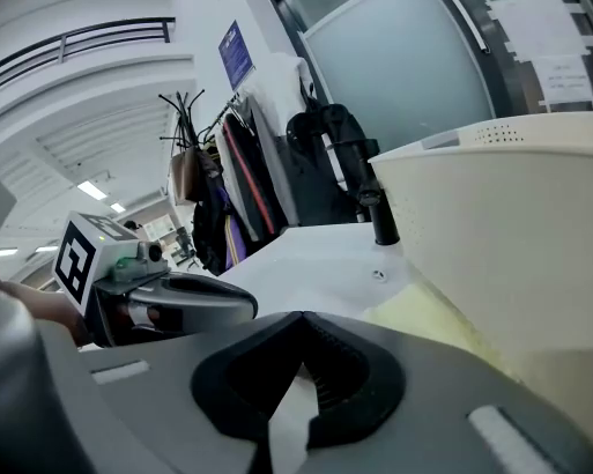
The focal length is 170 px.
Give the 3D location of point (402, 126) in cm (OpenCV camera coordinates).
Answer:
(60.0, -61.9, 78.0)

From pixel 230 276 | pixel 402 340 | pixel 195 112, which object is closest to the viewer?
pixel 402 340

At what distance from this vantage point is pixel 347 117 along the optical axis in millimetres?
514

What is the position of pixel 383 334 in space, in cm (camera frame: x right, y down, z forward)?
(4.0, 4.7, 7.2)

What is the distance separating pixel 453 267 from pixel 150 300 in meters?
0.239

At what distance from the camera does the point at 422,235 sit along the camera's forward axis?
0.148 meters

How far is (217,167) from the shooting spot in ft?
3.218

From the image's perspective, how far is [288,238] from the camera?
0.535 metres

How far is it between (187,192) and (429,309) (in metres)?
1.019

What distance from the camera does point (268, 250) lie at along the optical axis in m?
0.519

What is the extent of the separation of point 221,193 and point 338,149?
0.642 meters

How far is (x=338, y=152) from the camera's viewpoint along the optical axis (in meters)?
0.550

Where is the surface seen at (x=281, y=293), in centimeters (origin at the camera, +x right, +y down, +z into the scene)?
(-3.0, 11.2, 34.5)

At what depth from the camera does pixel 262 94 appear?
0.707 metres

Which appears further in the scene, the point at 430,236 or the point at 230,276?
the point at 230,276

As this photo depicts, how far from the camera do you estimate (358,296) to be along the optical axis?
0.959ft

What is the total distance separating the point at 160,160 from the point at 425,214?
499.2 centimetres

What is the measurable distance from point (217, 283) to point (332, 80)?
4.328ft

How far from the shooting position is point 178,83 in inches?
48.90

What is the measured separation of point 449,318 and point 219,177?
3.643 feet

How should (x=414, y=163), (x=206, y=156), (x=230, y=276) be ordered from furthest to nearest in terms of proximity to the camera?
(x=206, y=156), (x=230, y=276), (x=414, y=163)

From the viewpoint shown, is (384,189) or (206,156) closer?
(384,189)

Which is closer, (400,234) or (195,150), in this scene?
(400,234)
